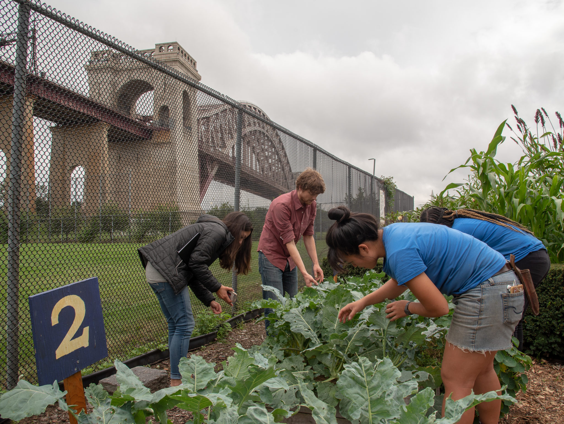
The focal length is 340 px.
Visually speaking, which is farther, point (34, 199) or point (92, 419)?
point (34, 199)

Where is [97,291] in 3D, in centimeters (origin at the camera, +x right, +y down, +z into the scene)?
(-99, 43, 184)

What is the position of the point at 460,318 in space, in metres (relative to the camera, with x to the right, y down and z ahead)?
(0.87, 0.51, 1.65)

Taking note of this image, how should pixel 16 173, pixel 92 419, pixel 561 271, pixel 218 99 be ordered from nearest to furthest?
pixel 92 419
pixel 16 173
pixel 561 271
pixel 218 99

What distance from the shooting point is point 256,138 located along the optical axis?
15.9ft

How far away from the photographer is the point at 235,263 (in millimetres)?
3072

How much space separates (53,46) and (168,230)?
1692 millimetres

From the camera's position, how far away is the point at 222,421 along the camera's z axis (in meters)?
1.01

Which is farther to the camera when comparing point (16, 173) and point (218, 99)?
point (218, 99)

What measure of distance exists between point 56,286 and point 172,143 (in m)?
1.62

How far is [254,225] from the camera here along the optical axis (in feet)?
15.3

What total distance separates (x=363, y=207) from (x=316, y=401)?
31.3 feet

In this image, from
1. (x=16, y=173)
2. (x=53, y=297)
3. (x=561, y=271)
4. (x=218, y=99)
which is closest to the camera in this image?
(x=53, y=297)

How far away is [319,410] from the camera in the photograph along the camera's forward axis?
1186 millimetres

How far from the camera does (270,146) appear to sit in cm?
529

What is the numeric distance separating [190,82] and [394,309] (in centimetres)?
299

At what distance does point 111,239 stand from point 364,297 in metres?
2.08

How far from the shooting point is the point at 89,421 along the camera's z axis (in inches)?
42.9

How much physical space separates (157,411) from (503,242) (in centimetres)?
214

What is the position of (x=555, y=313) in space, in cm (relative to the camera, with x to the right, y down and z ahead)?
(253, 94, 314)

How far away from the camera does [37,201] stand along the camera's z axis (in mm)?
2273

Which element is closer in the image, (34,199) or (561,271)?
(34,199)

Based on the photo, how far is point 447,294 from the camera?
174 centimetres
